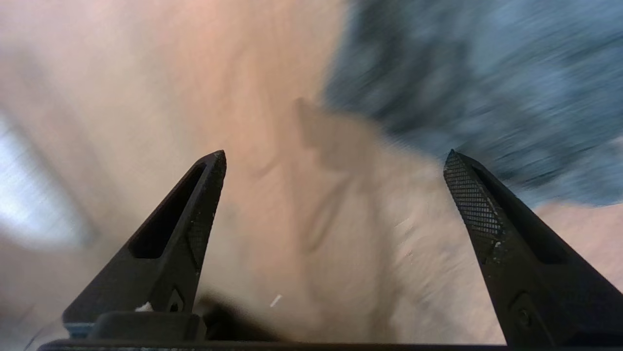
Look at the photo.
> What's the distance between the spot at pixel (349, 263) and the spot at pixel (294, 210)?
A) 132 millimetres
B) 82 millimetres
B
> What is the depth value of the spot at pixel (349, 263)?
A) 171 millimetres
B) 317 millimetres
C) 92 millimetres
B
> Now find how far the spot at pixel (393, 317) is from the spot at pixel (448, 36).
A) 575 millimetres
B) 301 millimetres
B
